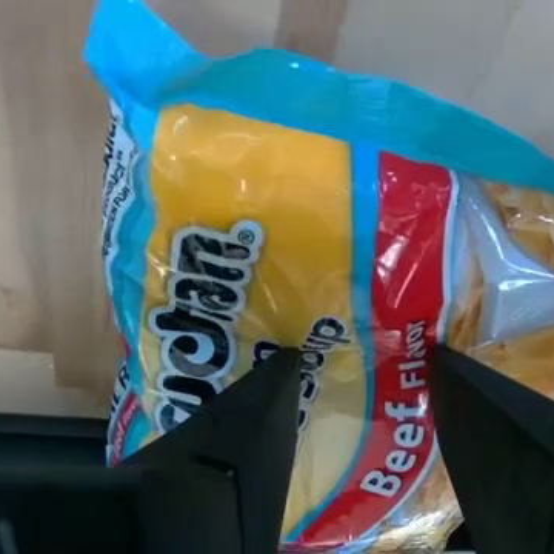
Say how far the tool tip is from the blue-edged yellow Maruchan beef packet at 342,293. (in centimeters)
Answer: 2.7 cm.
